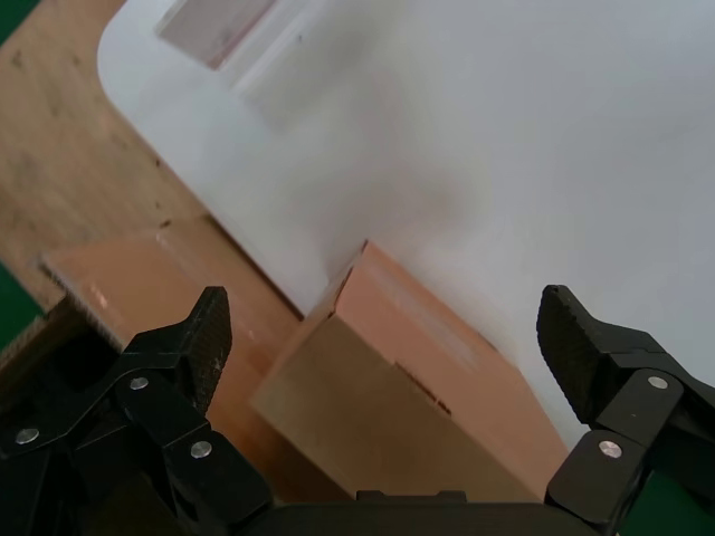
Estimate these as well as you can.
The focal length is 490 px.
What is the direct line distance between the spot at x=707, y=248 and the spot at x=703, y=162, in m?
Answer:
Approximately 0.075 meters
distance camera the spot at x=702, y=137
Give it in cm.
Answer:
Approximately 40.4 centimeters
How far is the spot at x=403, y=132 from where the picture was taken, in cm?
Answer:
Approximately 39.8 centimeters
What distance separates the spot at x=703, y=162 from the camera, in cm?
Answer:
Approximately 40.9 centimeters
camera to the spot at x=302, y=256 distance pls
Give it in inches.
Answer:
Approximately 16.6 inches
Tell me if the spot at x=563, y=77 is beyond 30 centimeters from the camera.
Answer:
Yes
